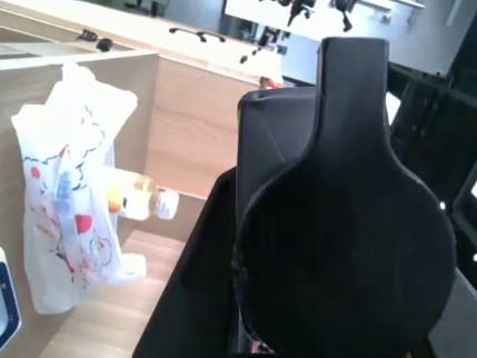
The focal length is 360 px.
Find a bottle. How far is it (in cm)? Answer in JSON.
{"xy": [139, 200], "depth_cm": 47.4}
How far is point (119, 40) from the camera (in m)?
0.816
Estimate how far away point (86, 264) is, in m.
0.471
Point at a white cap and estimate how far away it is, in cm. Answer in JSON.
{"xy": [167, 205], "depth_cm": 48.9}
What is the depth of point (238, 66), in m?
0.888
